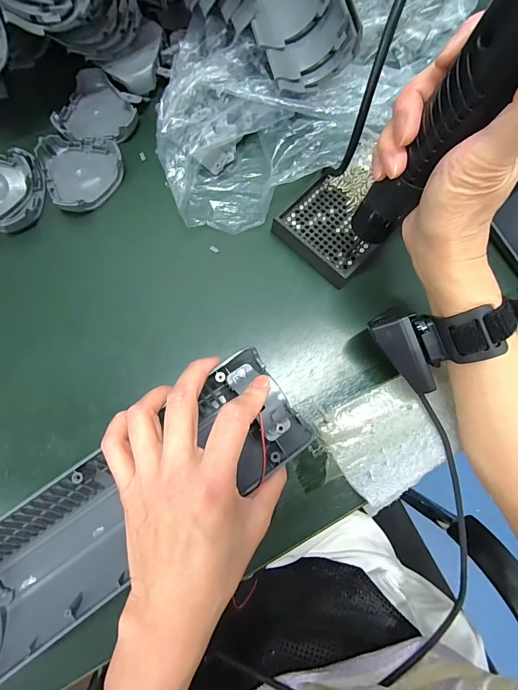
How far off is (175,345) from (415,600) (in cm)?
36.6

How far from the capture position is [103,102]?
0.373 metres

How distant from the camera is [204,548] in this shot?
198 mm

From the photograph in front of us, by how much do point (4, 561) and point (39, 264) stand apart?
252 millimetres

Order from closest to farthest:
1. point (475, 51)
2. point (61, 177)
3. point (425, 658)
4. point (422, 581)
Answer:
point (475, 51) → point (425, 658) → point (61, 177) → point (422, 581)

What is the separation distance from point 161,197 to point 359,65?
25.2 centimetres

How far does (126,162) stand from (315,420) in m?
0.315

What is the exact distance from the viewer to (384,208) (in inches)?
9.97

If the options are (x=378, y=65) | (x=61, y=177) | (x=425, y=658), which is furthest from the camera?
(x=61, y=177)

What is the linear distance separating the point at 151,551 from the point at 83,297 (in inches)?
9.18

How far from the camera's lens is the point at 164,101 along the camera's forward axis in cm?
35.0

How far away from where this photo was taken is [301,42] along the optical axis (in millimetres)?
340

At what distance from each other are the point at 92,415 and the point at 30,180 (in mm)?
235

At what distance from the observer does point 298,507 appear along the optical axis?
0.293 meters

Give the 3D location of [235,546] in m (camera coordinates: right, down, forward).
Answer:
(-0.014, 0.120, 0.210)

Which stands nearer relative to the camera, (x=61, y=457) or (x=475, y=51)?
(x=475, y=51)

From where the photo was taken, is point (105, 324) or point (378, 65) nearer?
point (378, 65)

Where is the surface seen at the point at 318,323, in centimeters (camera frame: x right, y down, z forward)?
(5.6, -2.0, 33.0)

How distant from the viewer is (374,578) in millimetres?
374

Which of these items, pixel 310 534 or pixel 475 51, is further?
pixel 310 534

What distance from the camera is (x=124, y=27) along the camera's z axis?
0.348m

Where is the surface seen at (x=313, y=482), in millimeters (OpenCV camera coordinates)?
(46, 116, 299)

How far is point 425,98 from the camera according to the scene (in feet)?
0.656
